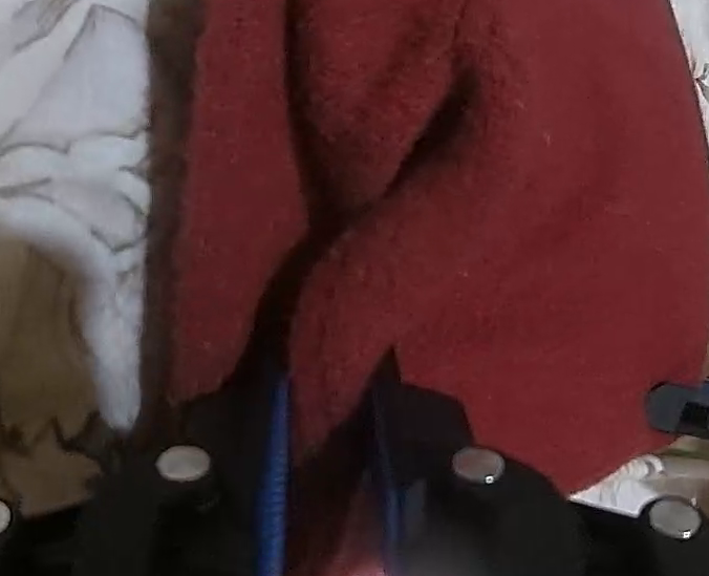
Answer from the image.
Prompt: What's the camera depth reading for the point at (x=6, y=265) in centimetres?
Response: 9.6

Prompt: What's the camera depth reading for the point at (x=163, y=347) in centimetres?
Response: 11.3

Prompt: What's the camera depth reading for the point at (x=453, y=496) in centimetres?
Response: 8.3

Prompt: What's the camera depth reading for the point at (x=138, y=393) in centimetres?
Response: 10.8

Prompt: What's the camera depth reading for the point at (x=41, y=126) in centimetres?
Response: 10.6

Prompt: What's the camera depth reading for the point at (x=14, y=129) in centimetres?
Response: 10.2

